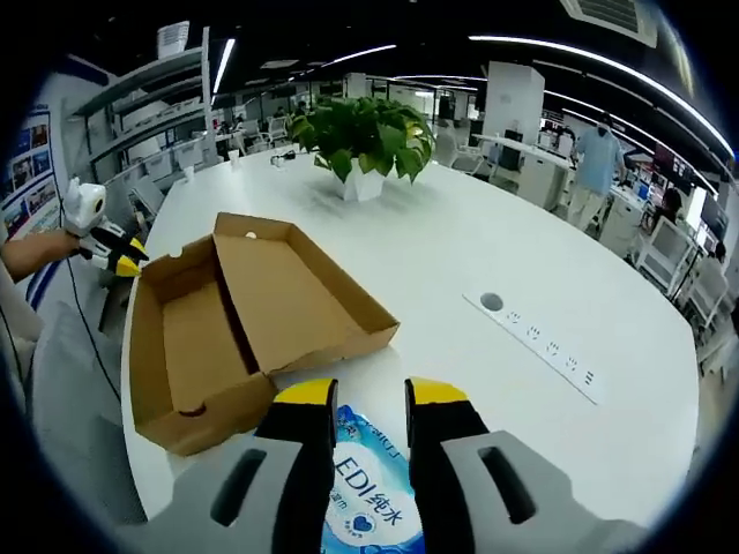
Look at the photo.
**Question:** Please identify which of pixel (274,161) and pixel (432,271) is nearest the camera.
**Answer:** Pixel (432,271)

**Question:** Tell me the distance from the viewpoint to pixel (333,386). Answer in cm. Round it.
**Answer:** 10cm

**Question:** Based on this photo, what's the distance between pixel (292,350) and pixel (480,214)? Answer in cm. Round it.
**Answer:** 59cm

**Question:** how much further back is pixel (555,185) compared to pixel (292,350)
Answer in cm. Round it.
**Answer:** 194cm

